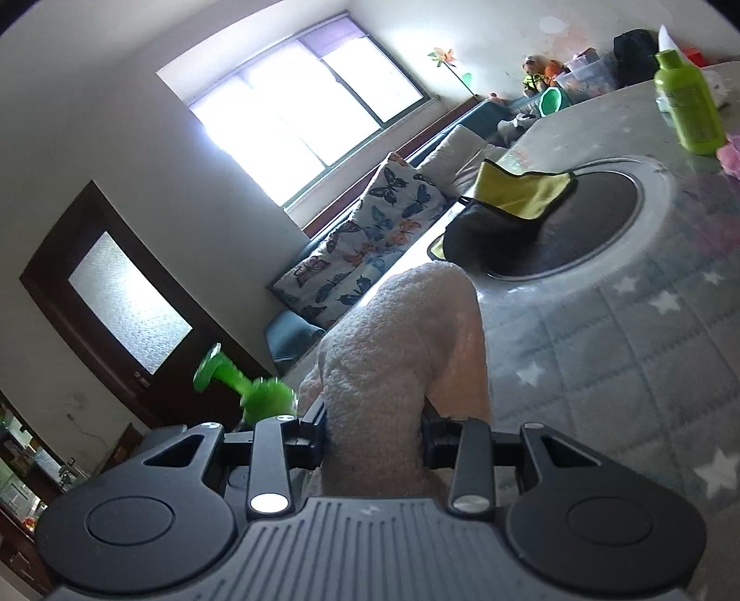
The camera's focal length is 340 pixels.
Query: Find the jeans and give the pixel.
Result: not visible
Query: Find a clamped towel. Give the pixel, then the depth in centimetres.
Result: (407, 352), 12 cm
